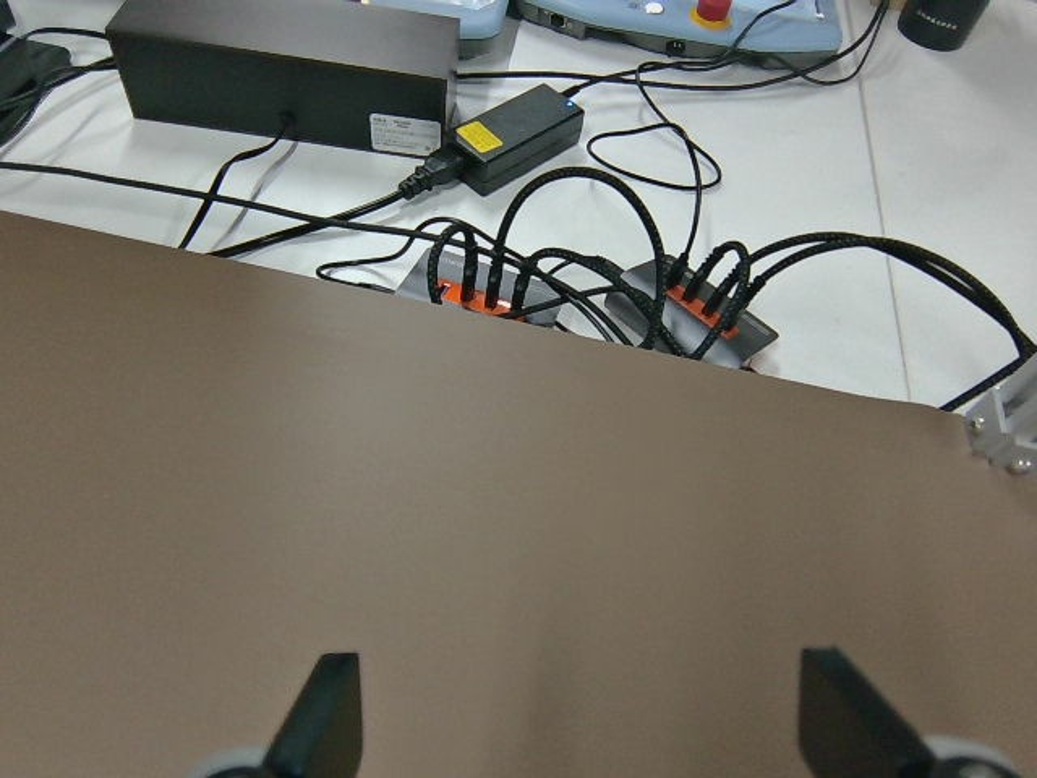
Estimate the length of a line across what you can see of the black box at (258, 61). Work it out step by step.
Real size: about 21.7 cm
Endpoints: (110, 42), (452, 87)
Size in the image = sqrt((452 - 110)^2 + (87 - 42)^2) = 345 px
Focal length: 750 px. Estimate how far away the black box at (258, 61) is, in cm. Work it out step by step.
Distance from the camera = focal length * real size / size in the image = 750 * 21.7 / 345 = 47.2 cm
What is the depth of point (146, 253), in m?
0.371
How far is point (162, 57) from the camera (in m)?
0.483
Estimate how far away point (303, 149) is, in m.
0.529
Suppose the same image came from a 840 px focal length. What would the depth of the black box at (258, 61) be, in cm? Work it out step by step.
Distance from the camera = focal length * real size / size in the image = 840 * 21.7 / 345 = 52.8 cm
